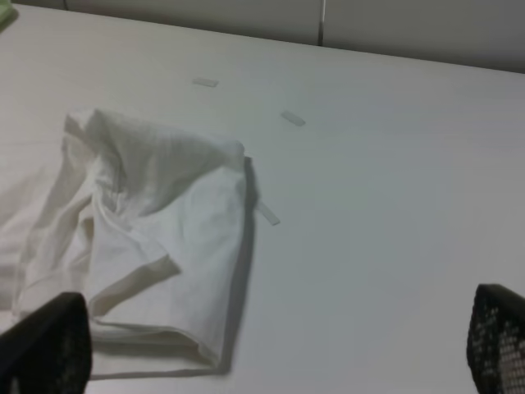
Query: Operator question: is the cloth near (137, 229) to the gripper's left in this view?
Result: Yes
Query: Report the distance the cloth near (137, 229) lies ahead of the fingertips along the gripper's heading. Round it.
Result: 11 in
